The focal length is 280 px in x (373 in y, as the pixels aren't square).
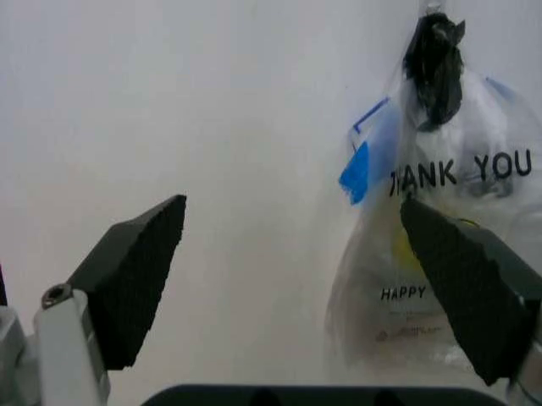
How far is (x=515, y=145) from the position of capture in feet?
1.35

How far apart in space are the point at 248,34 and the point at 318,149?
0.18 metres

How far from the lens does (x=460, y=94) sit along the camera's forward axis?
424mm

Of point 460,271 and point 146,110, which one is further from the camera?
point 146,110

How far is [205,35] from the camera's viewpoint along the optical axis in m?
0.45

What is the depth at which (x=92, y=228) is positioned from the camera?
0.51m

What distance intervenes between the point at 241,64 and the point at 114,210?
1.003 ft

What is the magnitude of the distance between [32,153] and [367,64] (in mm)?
600

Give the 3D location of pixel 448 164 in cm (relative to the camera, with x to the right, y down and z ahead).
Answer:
(28.5, -4.8, 43.8)

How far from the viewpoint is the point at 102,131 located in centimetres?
48.2

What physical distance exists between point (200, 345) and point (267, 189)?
27.4 centimetres

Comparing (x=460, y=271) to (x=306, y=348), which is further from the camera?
(x=306, y=348)

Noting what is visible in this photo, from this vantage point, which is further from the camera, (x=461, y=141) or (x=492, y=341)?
(x=461, y=141)

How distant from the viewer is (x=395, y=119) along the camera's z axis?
0.40 m

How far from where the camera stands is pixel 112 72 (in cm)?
46.5

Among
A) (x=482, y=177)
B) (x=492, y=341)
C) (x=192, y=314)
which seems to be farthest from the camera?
(x=192, y=314)

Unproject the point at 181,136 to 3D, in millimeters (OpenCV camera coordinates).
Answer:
(-155, -89, 480)

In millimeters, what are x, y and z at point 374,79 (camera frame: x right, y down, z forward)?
(174, -155, 456)

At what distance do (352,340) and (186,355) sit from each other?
32.5 centimetres

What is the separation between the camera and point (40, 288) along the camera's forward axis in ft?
1.76

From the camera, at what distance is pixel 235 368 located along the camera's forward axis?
21.75 inches

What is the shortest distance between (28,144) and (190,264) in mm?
330

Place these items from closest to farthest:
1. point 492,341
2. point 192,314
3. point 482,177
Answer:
point 492,341
point 482,177
point 192,314
